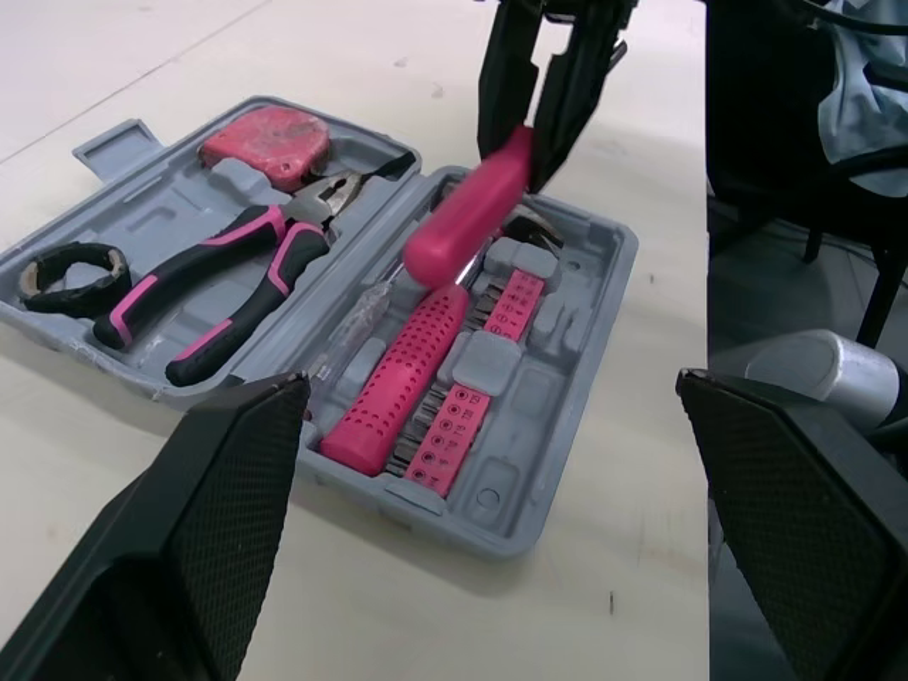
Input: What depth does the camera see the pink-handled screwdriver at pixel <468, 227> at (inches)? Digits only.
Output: 7.5
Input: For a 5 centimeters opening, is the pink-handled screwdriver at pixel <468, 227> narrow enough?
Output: Yes
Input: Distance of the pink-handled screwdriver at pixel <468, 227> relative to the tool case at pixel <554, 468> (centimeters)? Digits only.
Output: 9.0
